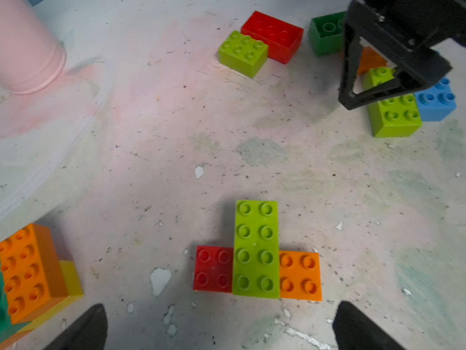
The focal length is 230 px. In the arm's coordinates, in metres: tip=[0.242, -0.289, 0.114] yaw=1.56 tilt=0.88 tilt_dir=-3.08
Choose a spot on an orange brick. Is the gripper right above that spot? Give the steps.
Orange brick: pixel (35, 287)
Where the gripper would land: (231, 294)
Offset right in the picture ≈ -0.145 m
Offset up in the picture ≈ 0.005 m
Picture right, in the arm's axes = (cos(yaw), sin(yaw)) = (cos(1.56), sin(1.56)) = (0.011, 1.000)
Picture up, in the arm's axes = (-sin(yaw), cos(yaw)) = (-1.000, 0.011)
Move = offset right × picture right + offset up × picture up = -0.145 × (0.011, 1.000) + 0.005 × (-1.000, 0.011) = (-0.007, -0.145) m
New position = tip + move = (0.242, -0.289) + (-0.007, -0.145) = (0.235, -0.434) m
Length of the move = √((-0.007)² + (-0.145)²) = 0.145 m
Lined up (within 0.02 m)? 0.145 ≥ 0.02, so no
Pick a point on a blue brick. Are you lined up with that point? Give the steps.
Blue brick: pixel (436, 103)
Where the gripper would land: (231, 294)
Offset right in the picture ≈ 0.186 m
Offset up in the picture ≈ 0.144 m
Picture right, in the arm's axes = (cos(yaw), sin(yaw)) = (cos(1.56), sin(1.56)) = (0.011, 1.000)
Picture up, in the arm's axes = (-sin(yaw), cos(yaw)) = (-1.000, 0.011)
Move = offset right × picture right + offset up × picture up = 0.186 × (0.011, 1.000) + 0.144 × (-1.000, 0.011) = (-0.142, 0.188) m
New position = tip + move = (0.242, -0.289) + (-0.142, 0.188) = (0.100, -0.101) m
Length of the move = √((-0.142)² + 0.188²) = 0.236 m
Lined up (within 0.02 m)? 0.236 ≥ 0.02, so no
